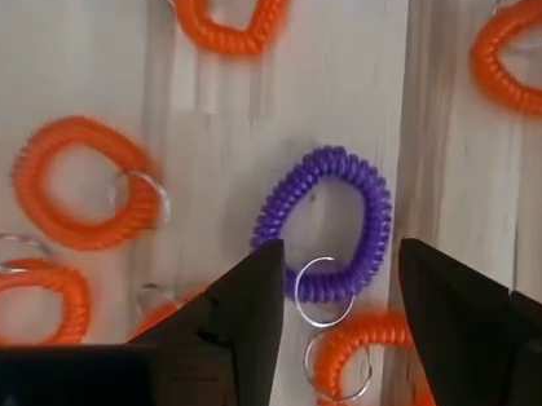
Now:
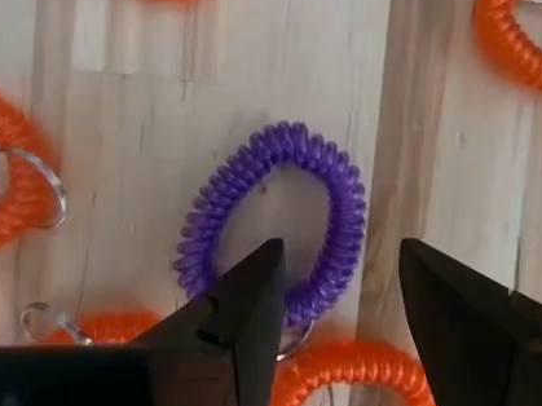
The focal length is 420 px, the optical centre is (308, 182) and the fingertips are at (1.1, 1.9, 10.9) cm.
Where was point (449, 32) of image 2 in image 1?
[453, 70]
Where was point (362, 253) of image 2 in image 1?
[390, 244]
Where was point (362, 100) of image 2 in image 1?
[387, 123]
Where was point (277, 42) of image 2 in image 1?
[320, 84]
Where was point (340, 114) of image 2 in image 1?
[370, 135]
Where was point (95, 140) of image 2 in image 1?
[185, 163]
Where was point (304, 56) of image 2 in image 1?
[341, 94]
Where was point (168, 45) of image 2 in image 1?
[240, 92]
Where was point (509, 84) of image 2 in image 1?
[501, 110]
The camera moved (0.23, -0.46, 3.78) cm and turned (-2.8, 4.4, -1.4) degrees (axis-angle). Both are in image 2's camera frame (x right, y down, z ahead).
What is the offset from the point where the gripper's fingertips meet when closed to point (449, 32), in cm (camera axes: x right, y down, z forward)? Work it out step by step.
Same point in image 1: (453, 70)
Lens distortion: small
Without the rotation = (453, 70) rotated by (2.8, -4.4, 1.4) degrees = (422, 54)
Parallax in x = 422 - 449 = -27 px
Pixels from centre = 422 - 308 = 114 px
Depth = (focal length * move right - pixels from centre * move ahead) / parallax = (420 * 0.23 - 114 * 3.78) / (-27) = (96.6 - 430.92) / (-27) = -334.32 / (-27) = 12.4 cm
Right of the camera = (x - centre x) * depth / focal length = (449 - 308) * 12.4 / 420 = 4.2 cm
Down from the camera = (y - centre y) * depth / focal length = (32 - 182) * 12.4 / 420 = -4.4 cm
From the fingertips = (right, down, depth) - fingertips = (4.2, -4.4, 12.4) - (1.1, 1.9, 10.9) = (3.1, -6.3, 1.5) cm
If I closed now, would that point be between the fingertips? no
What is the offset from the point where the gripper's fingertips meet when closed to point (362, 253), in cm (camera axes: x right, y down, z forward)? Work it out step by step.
Same point in image 1: (390, 244)
Lens distortion: small
Without the rotation = (390, 244) rotated by (2.8, -4.4, 1.4) degrees = (355, 224)
Parallax in y = 224 - 253 = -29 px
Pixels from centre = 224 - 182 = 42 px
Depth = (focal length * move down - pixels from centre * move ahead) / parallax = (420 * (-0.46) - 42 * 3.78) / (-29) = (-193.2 - 158.76) / (-29) = -351.96 / (-29) = 12.1 cm
Right of the camera = (x - centre x) * depth / focal length = (362 - 308) * 12.1 / 420 = 1.6 cm
Down from the camera = (y - centre y) * depth / focal length = (253 - 182) * 12.1 / 420 = 2.0 cm
From the fingertips = (right, down, depth) - fingertips = (1.6, 2.0, 12.1) - (1.1, 1.9, 10.9) = (0.5, 0.1, 1.2) cm
If I closed now, would that point be between the fingertips? maybe
